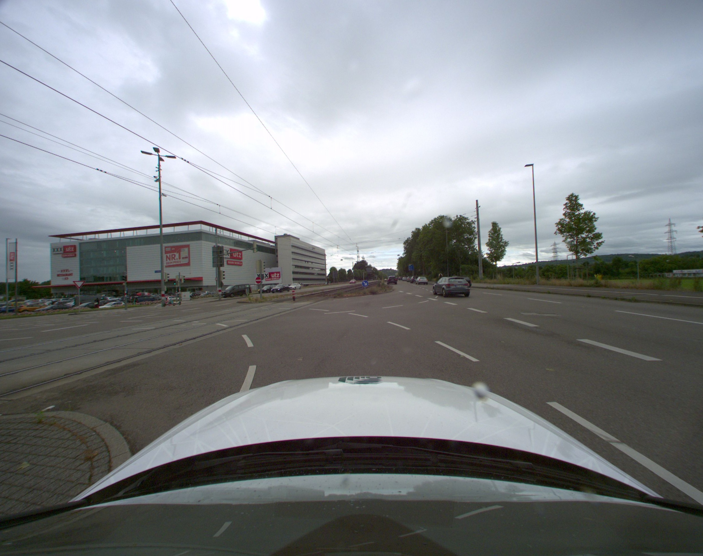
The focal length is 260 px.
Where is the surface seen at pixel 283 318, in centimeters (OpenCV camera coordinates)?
(-292, 164, 1049)

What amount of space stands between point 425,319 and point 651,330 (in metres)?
5.52

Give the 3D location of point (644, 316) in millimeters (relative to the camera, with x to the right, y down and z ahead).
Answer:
(9069, 1247, 8287)

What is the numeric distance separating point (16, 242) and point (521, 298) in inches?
2440

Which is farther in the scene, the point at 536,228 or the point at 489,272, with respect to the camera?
the point at 489,272

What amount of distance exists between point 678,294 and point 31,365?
23614 millimetres

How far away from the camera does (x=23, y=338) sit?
892cm

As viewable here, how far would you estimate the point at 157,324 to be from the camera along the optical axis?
35.3 ft

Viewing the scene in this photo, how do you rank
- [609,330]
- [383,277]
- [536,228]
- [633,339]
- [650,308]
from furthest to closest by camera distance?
[383,277]
[536,228]
[650,308]
[609,330]
[633,339]

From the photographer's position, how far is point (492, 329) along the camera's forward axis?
7.14 m

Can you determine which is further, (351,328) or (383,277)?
(383,277)

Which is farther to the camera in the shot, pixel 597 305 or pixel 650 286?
pixel 650 286

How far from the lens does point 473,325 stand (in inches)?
305

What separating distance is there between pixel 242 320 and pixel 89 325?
7.69m

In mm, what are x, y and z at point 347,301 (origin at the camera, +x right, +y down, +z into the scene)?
(-633, 1629, 17600)

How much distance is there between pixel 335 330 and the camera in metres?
7.82

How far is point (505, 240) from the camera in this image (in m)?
34.5

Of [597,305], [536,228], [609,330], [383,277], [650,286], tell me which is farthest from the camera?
[383,277]

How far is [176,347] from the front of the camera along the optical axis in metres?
6.22

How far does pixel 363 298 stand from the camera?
19300 mm

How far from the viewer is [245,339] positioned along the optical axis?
275 inches

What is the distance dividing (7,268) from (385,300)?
54376 millimetres

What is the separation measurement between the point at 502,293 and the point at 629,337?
14.3m
